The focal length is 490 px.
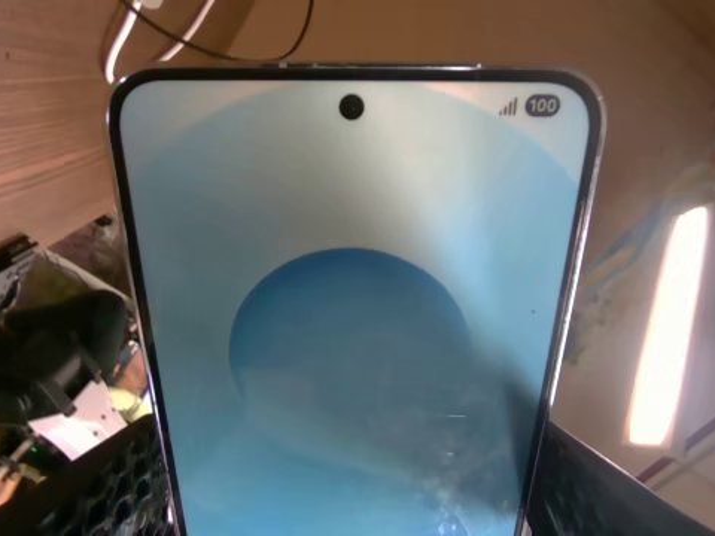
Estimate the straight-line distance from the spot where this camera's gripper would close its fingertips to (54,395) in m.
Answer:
0.46

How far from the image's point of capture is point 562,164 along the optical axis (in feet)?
0.23

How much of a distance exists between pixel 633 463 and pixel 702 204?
46.15 inches

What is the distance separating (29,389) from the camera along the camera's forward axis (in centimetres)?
44.0

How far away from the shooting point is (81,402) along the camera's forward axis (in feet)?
1.56

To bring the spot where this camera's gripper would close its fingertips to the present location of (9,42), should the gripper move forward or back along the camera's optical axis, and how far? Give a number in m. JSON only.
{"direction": "forward", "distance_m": 0.256}

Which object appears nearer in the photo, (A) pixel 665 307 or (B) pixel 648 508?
(B) pixel 648 508

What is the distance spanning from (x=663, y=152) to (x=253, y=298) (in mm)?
987

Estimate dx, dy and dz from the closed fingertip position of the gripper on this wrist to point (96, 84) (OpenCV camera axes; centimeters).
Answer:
(-27.4, -22.8, 40.7)

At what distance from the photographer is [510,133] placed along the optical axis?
70 mm

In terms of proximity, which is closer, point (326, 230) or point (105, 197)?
point (326, 230)

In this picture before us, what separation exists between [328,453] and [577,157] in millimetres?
66

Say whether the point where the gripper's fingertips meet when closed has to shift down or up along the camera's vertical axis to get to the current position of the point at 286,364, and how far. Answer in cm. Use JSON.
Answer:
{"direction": "up", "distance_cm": 1.7}

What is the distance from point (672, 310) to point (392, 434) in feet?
7.28

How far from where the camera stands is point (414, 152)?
0.231 feet

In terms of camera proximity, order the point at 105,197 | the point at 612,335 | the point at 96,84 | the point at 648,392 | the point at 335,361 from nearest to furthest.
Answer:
the point at 335,361
the point at 96,84
the point at 105,197
the point at 648,392
the point at 612,335

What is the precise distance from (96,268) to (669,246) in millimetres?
2654

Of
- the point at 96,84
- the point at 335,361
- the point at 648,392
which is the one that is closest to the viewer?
the point at 335,361

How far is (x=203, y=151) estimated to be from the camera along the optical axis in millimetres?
70

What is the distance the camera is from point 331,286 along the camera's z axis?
0.257 ft

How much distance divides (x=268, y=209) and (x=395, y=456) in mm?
52

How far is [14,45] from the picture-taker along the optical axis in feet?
1.18

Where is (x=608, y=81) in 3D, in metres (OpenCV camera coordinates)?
(0.427, -0.319, 0.823)

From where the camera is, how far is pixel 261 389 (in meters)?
0.08

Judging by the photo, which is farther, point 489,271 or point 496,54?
point 496,54

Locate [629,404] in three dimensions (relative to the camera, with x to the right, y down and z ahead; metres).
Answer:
(1.143, 0.574, 2.030)

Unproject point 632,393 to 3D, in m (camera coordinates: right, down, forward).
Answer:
(1.122, 0.515, 1.972)
